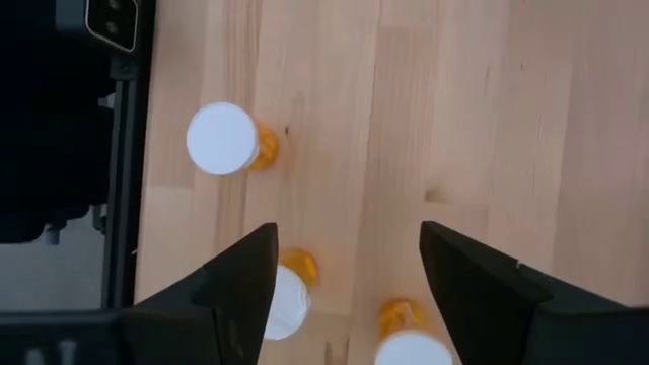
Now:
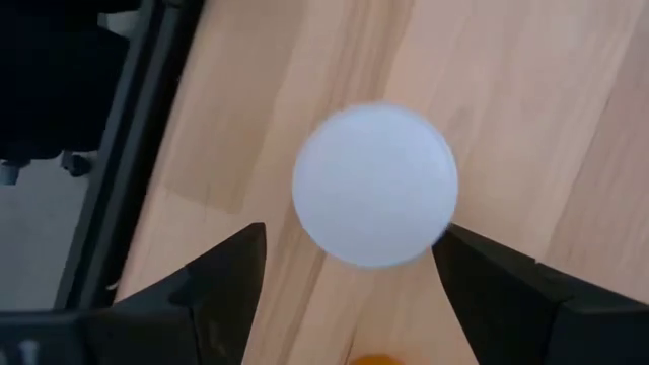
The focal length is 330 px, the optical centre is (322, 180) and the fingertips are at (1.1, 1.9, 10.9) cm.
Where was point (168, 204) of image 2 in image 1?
[154, 193]
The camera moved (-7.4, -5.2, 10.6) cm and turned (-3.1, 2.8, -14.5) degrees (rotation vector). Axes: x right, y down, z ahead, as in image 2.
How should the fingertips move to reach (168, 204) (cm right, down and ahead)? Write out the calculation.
In image 1: (154, 193)
Lens distortion: small
Corrected for the turn = (154, 193) rotated by (3.1, -2.8, 14.5) degrees = (137, 130)
Shift in y = 130 − 204 = -74 px
Pixels from centre = 130 − 180 = -50 px
Depth = (focal length × move down − pixels from centre × move ahead) ÷ shift = (330 × (-5.2) − (-50) × 10.6) ÷ (-74) = (-1716 − (-530)) ÷ (-74) = -1186 ÷ (-74) = 16.0 cm
Right of the camera = (x − centre x) × depth ÷ focal length = (168 − 322) × 16.0 ÷ 330 = -7.5 cm
Down from the camera = (y − centre y) × depth ÷ focal length = (204 − 180) × 16.0 ÷ 330 = 1.2 cm
Offset = (right, down, depth) − fingertips = (-7.5, 1.2, 16.0) − (1.1, 1.9, 10.9) = (-8.6, -0.7, 5.1) cm
Would the fingertips close on that exact spot? no
